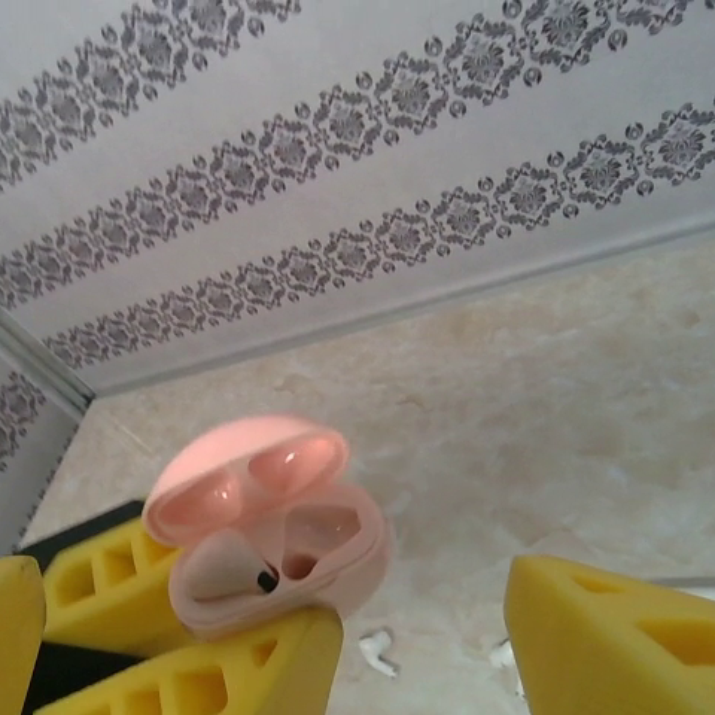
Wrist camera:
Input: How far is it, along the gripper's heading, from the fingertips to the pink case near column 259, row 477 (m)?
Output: 0.036 m
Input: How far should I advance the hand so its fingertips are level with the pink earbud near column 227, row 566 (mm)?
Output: 20 mm
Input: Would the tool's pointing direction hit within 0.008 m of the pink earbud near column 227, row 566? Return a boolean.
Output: False
